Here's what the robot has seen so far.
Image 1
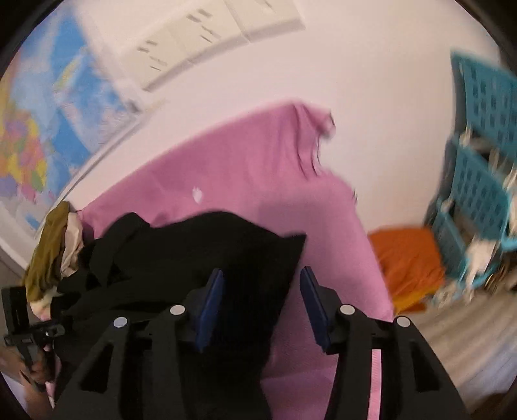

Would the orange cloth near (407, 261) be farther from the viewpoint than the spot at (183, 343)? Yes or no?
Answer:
Yes
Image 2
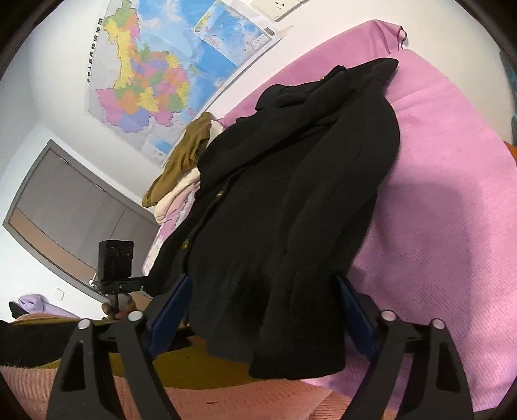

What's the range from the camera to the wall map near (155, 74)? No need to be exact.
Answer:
I'd estimate 19 inches.
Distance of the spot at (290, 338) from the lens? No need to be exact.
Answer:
Estimated at 3 inches.
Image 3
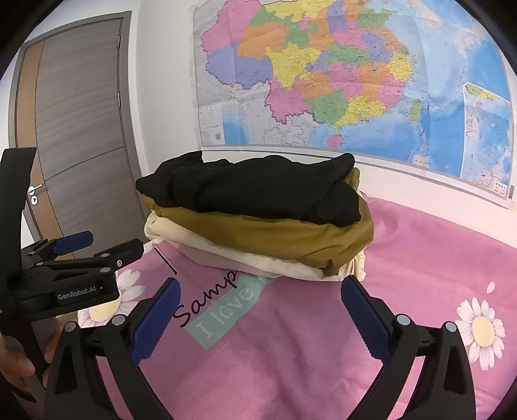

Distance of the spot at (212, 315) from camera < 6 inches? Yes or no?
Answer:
No
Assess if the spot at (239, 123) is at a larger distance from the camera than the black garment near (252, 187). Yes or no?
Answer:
Yes
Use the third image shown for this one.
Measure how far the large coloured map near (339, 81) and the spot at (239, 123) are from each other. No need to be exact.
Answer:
Just about 12 inches.
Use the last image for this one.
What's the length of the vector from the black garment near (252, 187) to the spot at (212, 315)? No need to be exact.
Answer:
Straight line: 7 inches.
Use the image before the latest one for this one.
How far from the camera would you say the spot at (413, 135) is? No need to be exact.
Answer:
Roughly 5 inches.
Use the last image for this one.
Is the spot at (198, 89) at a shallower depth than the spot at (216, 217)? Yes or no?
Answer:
No
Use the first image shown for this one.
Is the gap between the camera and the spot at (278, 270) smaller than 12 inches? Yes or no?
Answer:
Yes
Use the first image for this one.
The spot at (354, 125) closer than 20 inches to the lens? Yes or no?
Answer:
Yes
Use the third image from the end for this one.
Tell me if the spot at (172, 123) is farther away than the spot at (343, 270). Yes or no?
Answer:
Yes
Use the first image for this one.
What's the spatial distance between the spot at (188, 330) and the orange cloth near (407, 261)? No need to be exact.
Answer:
I'd say 24 inches.
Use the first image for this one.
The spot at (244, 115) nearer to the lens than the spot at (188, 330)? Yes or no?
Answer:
No
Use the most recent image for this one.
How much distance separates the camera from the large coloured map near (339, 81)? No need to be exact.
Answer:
Around 12 inches.
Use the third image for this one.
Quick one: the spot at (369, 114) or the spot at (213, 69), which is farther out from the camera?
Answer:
The farther one is the spot at (213, 69).
